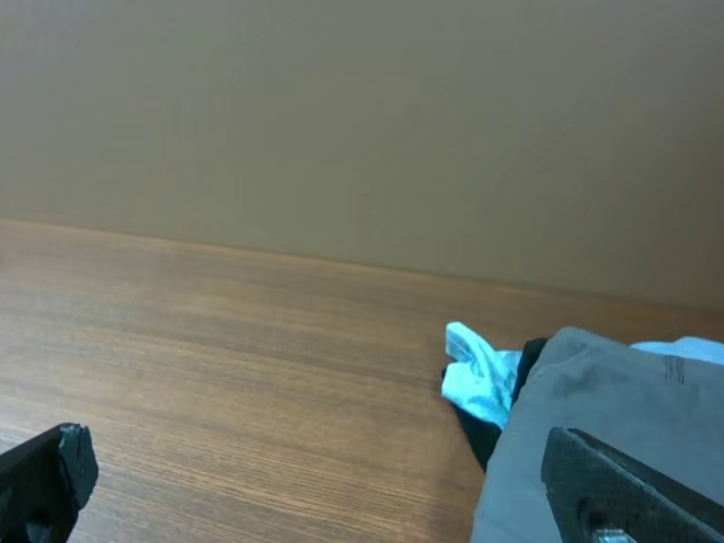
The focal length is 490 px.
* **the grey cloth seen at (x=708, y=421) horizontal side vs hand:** right
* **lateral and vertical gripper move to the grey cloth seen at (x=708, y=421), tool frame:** 0.28 m right, 0.17 m down
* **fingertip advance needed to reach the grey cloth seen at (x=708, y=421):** 0.20 m
